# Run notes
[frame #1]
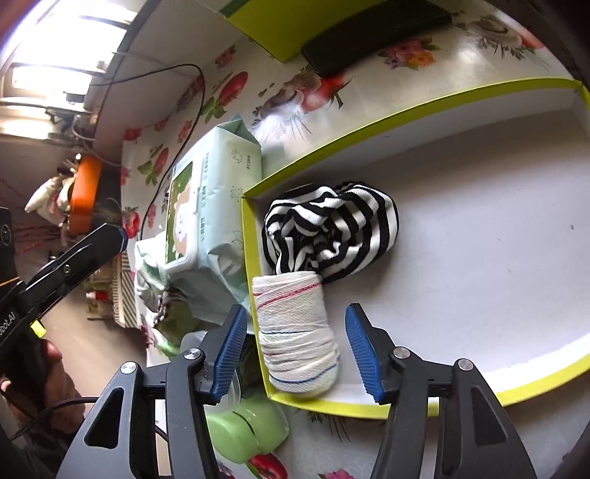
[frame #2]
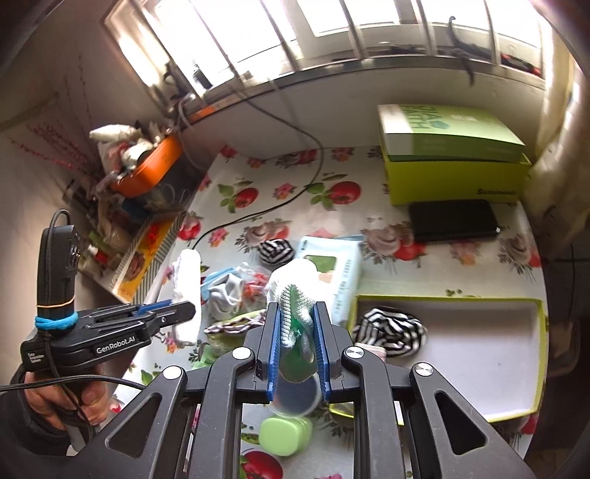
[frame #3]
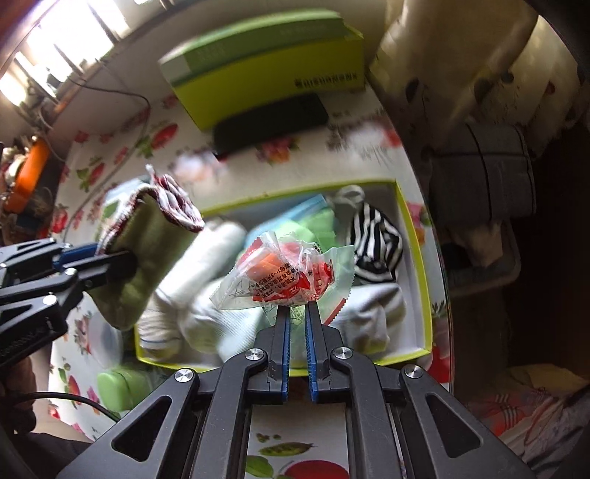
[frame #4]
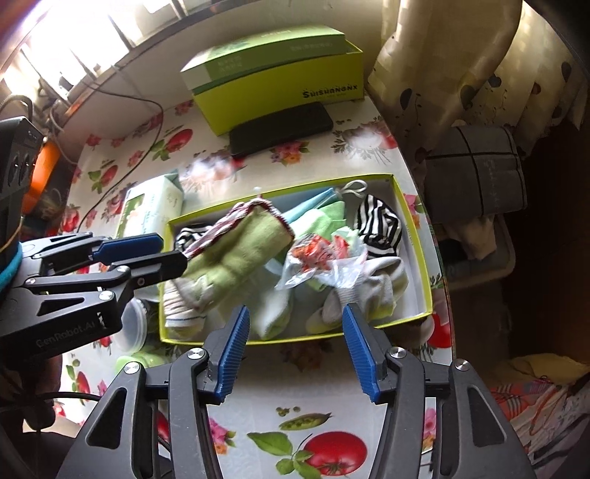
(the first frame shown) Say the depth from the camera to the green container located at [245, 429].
About 5.1 inches.
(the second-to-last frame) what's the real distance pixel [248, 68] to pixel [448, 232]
About 20.5 inches.
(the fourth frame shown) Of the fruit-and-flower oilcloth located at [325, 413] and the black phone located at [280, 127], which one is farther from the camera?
The black phone.
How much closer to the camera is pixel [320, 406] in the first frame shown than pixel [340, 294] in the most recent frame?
2.6 inches.
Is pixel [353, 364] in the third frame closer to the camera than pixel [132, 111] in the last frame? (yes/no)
Yes.
